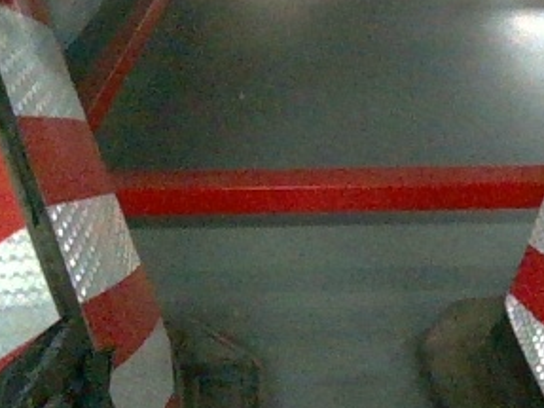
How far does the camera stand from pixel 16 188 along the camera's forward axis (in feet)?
1.452

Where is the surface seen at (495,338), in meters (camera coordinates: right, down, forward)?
(0.226, 0.136, 0.766)

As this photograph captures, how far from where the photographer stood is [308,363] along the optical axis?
33.08 inches

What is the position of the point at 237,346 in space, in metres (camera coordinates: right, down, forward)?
(-0.033, 0.145, 0.798)

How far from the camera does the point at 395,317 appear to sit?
2.915 ft

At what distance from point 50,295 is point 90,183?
101 mm

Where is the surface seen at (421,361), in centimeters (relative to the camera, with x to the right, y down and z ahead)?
(16.0, 16.7, 81.4)

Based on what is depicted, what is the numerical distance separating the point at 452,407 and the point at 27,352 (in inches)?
27.71

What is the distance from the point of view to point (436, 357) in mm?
800

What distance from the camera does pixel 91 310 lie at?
0.513m

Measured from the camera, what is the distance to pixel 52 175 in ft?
1.560

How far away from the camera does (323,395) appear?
0.803 metres

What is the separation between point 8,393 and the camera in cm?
9.2

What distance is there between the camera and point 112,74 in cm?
117.5

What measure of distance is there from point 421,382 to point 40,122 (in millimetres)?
503
